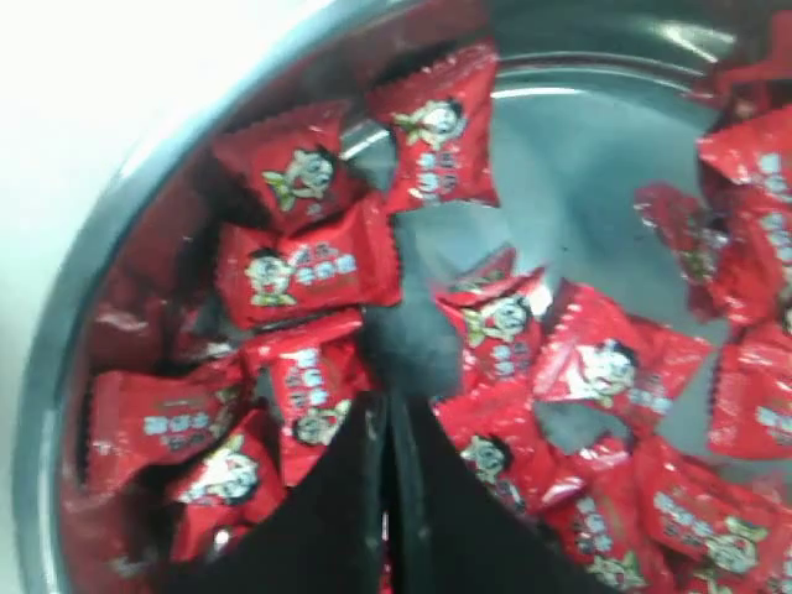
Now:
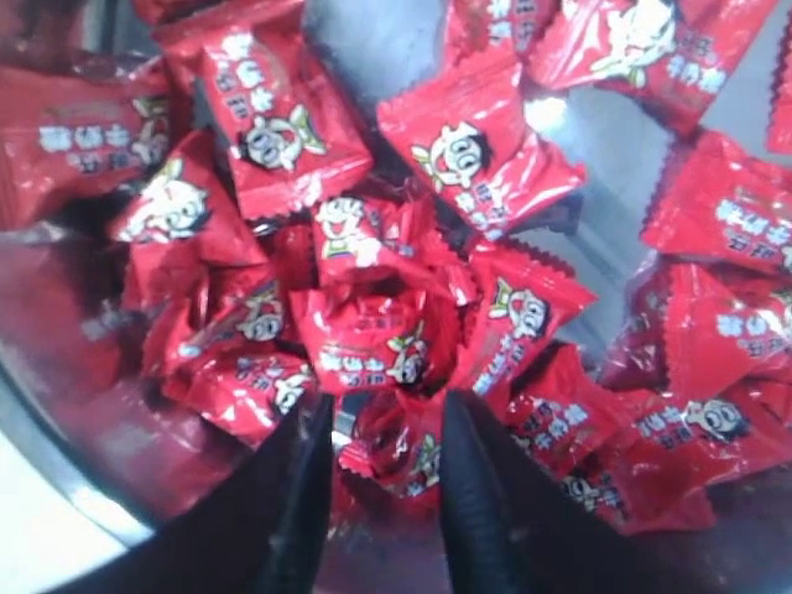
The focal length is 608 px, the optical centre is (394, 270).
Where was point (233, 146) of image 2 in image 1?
[287, 427]
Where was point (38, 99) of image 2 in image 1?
[150, 396]
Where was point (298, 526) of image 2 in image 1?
on the gripper
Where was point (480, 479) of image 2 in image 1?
on the gripper
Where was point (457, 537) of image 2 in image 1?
on the gripper
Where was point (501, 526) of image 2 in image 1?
on the gripper
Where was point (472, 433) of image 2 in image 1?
on the gripper
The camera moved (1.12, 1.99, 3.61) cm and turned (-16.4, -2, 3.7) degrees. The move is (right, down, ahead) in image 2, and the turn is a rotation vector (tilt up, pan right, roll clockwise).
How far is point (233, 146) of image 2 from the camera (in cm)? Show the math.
Same point in image 1: (287, 427)
Lens distortion: small
Corrected for the turn = (287, 427) rotated by (16.4, 2, -3.7) degrees = (316, 255)
Parallax in y = 255 − 146 = 109 px
Pixels from centre = 255 − 270 = -15 px
Depth = (focal length × move down − pixels from centre × move ahead) / parallax = (608 × 1.99 − (-15) × 3.61) / 109 = (1209.92 − (-54.15)) / 109 = 1264.07 / 109 = 11.6 cm
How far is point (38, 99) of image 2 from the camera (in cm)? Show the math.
Same point in image 1: (150, 396)
Lens distortion: small
Corrected for the turn = (150, 396) rotated by (16.4, 2, -3.7) degrees = (182, 234)
Parallax in x = 182 − 38 = 144 px
Pixels from centre = 182 − 394 = -212 px
Depth = (focal length × move right − pixels from centre × move ahead) / parallax = (608 × 1.12 − (-212) × 3.61) / 144 = (680.96 − (-765.32)) / 144 = 1446.28 / 144 = 10.0 cm
